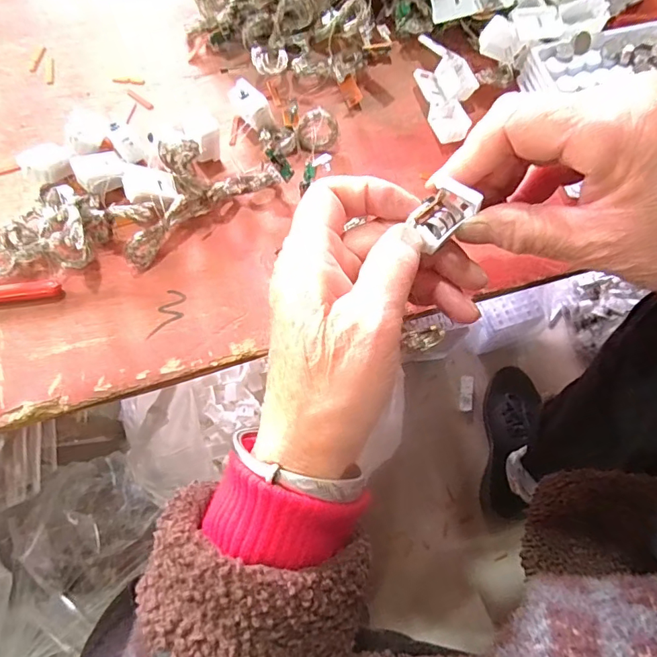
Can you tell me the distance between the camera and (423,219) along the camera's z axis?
0.674 feet

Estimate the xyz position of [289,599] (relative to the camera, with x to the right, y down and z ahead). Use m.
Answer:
(-0.014, 0.095, 0.167)

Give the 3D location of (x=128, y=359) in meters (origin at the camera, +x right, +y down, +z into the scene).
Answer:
(-0.107, 0.017, 0.256)

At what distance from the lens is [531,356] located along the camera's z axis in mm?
820

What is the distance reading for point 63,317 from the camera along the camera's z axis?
0.862 ft

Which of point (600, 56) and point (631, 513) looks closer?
point (600, 56)

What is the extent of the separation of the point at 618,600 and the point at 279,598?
0.458 feet

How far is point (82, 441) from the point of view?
53.1 cm

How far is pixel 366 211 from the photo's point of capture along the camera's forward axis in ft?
0.69

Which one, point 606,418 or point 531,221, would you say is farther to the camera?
point 606,418

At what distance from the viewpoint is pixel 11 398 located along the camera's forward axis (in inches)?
9.75

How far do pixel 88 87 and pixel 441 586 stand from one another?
2.352 feet

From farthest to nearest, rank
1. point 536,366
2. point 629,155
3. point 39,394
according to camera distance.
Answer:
point 536,366, point 39,394, point 629,155

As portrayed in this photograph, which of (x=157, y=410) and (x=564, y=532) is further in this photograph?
(x=157, y=410)

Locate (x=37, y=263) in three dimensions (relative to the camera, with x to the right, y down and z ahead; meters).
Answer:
(-0.167, -0.037, 0.275)

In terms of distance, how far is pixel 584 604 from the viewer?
193 millimetres

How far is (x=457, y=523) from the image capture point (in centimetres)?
72.2

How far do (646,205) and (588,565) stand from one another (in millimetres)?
277

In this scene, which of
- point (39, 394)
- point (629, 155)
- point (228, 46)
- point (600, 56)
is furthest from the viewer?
point (228, 46)

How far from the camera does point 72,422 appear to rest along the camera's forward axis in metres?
0.53

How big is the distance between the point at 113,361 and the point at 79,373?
1.8 cm

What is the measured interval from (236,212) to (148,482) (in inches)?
11.19

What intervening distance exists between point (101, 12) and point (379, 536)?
0.69 m
